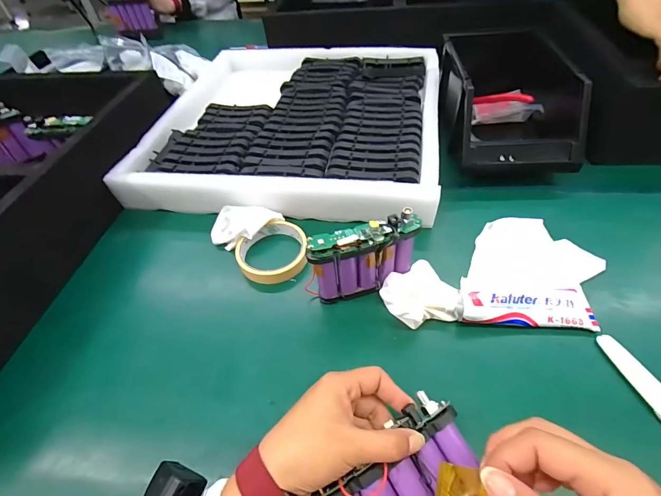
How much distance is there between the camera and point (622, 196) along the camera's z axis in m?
0.476

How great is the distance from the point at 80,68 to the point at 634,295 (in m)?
1.019

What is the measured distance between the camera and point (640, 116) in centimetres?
46.2

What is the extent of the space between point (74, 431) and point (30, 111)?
1.759 feet

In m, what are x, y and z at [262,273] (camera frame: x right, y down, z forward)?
(-0.080, 0.030, 0.422)

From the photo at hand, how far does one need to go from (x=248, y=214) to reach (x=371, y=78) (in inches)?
14.44

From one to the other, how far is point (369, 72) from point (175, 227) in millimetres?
446

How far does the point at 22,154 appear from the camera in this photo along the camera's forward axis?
60.4 cm

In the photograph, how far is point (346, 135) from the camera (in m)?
0.544

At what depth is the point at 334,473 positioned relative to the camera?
0.237 meters

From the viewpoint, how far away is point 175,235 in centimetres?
49.6

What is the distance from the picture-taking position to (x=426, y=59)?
2.243 feet

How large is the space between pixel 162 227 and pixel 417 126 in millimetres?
401

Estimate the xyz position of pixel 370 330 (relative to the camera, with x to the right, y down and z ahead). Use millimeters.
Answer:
(42, 87, 382)

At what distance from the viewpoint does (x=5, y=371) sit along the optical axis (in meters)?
0.381

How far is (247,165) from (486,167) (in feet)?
1.133

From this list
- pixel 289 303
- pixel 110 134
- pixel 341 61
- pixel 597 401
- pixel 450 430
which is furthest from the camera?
pixel 341 61

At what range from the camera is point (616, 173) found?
52.5cm

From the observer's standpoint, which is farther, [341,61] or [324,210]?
[341,61]

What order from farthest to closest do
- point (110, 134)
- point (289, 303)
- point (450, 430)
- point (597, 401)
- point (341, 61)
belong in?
point (341, 61)
point (110, 134)
point (289, 303)
point (597, 401)
point (450, 430)

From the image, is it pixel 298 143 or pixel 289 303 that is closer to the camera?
pixel 289 303

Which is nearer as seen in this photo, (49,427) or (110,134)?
(49,427)

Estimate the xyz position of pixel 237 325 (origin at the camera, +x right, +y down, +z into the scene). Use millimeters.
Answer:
(-101, 85, 391)
